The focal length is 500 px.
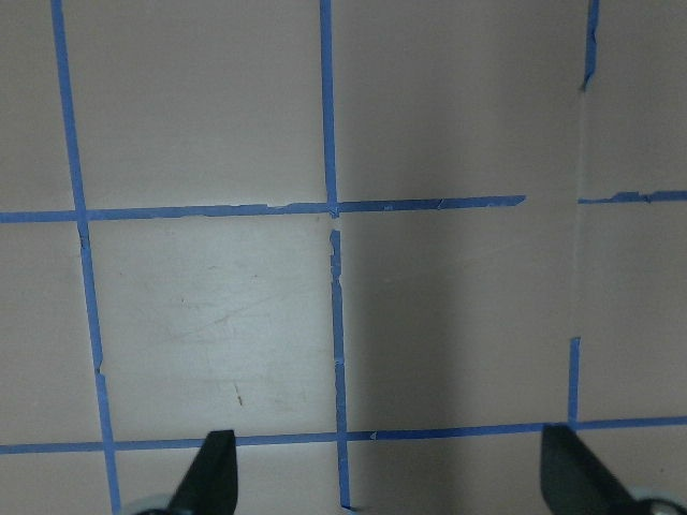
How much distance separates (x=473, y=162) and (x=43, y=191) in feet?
1.345

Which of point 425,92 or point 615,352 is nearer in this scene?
point 425,92

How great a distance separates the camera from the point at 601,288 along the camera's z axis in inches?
19.70

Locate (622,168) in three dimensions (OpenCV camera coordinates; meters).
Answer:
(0.266, -0.088, 0.480)

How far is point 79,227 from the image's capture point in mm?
478

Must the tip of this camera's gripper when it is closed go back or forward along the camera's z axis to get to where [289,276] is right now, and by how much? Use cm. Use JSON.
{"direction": "forward", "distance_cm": 33.1}

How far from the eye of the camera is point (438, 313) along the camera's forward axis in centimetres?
50.1

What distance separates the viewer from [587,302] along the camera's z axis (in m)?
0.502

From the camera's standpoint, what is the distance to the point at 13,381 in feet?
1.649

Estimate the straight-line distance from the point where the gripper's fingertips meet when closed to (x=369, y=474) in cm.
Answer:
40.7

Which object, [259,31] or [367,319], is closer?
[259,31]

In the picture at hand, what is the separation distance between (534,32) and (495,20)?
0.038m

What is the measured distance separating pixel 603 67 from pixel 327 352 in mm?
380

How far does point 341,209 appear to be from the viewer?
0.481m

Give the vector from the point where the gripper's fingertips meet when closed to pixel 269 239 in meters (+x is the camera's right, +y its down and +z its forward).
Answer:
(-0.087, -0.077, 0.324)

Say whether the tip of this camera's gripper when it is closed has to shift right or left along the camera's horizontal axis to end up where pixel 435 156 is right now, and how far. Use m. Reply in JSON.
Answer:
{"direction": "right", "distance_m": 0.072}

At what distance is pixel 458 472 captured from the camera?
0.532m

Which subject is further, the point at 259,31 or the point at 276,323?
the point at 276,323

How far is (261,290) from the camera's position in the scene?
493mm

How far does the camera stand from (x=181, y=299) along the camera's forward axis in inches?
19.40

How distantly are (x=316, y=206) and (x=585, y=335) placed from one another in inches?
11.95

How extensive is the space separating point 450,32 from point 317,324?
0.995 feet

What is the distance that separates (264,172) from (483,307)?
9.99 inches

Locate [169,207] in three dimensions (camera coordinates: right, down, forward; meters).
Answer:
(-0.170, -0.050, 0.477)

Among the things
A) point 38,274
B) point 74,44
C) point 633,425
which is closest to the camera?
point 74,44

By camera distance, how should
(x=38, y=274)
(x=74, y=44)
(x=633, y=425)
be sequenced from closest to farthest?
1. (x=74, y=44)
2. (x=38, y=274)
3. (x=633, y=425)

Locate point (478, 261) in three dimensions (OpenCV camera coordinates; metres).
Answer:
(0.130, 0.002, 0.492)
